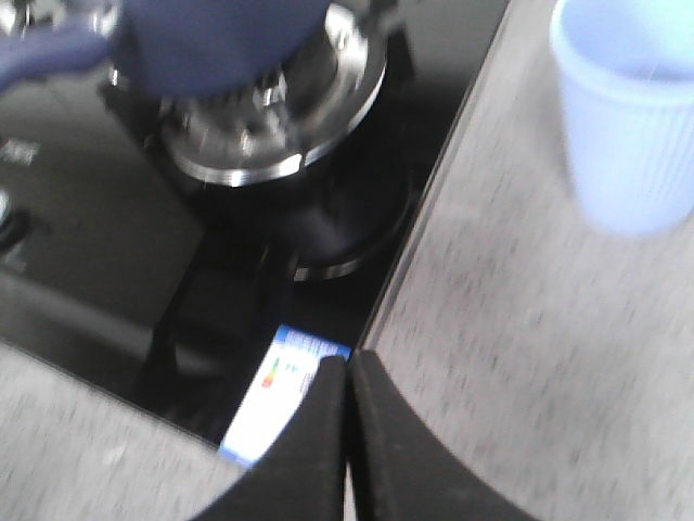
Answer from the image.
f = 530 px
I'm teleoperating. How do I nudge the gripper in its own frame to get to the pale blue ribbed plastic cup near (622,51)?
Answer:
Right 0.126 m, up 0.069 m, forward 0.161 m
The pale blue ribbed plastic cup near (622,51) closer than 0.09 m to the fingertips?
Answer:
No
